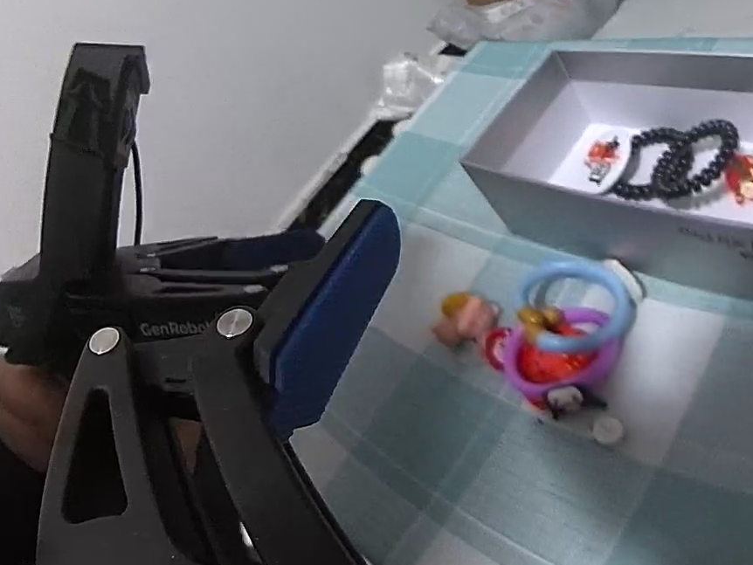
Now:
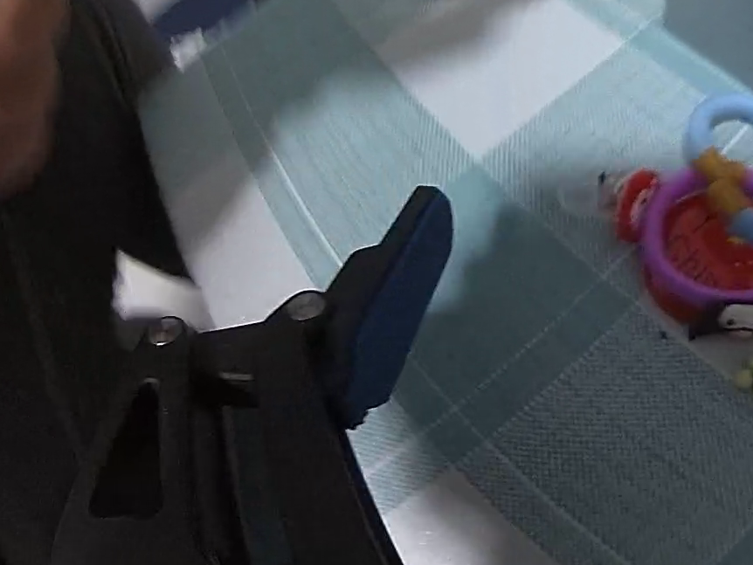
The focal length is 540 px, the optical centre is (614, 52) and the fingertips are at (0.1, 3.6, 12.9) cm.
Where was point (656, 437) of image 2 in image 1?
[549, 483]
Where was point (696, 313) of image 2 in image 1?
[544, 403]
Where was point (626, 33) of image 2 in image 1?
[490, 246]
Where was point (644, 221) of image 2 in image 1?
[505, 357]
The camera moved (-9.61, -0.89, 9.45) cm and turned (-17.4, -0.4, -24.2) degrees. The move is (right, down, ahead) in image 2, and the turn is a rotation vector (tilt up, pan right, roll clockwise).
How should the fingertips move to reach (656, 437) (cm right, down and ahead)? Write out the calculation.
Same point in image 1: (549, 483)
Lens distortion: too large to triangulate
Depth: about 11.8 cm
Right of the camera: about 1.1 cm
Down from the camera: about 10.4 cm
From the fingertips = (right, down, depth) - fingertips = (1.1, 10.4, 11.8) - (0.1, 3.6, 12.9) = (1.0, 6.8, -1.1) cm
Between the fingers? no
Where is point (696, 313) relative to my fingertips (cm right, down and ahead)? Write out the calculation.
Same point in image 1: (544, 403)
Lens distortion: too large to triangulate
Depth: about 13.3 cm
Right of the camera: about 2.2 cm
Down from the camera: about 7.1 cm
From the fingertips = (right, down, depth) - fingertips = (2.2, 7.1, 13.3) - (0.1, 3.6, 12.9) = (2.1, 3.5, 0.4) cm
Between the fingers? no
